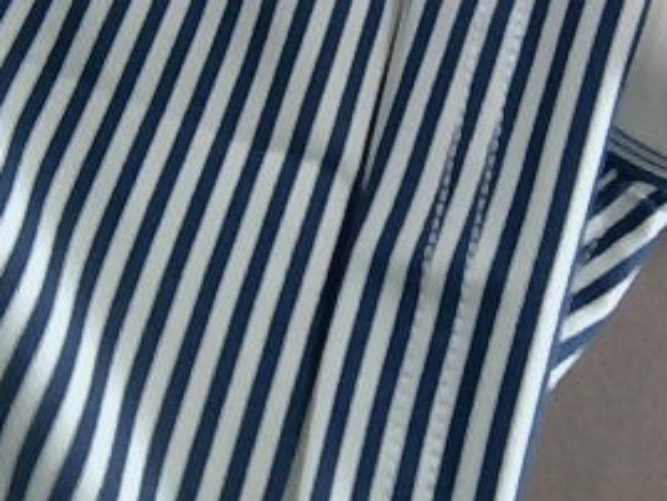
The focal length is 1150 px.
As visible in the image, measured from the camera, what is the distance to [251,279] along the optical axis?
0.18m

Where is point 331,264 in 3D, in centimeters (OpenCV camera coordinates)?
(0.0, 0.2, 18.2)

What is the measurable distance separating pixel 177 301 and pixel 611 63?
81 mm

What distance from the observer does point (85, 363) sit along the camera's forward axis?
0.557ft

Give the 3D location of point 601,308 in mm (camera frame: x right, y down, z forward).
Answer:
(46, 10, 198)

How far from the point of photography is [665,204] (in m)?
0.21

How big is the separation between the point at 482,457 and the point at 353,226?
41mm

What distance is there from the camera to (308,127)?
0.19 metres

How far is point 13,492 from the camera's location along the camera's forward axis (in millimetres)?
162

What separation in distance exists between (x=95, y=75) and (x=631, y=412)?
10.7 centimetres

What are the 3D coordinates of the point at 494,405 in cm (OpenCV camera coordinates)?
(2.4, 2.3, 17.5)

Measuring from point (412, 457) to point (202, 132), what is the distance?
62 mm

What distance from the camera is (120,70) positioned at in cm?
18.9

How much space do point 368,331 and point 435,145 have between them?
0.107ft

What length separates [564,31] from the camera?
0.19 meters

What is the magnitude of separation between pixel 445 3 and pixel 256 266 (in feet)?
0.18

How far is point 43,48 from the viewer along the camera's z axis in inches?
7.42

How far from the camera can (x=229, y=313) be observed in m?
0.18
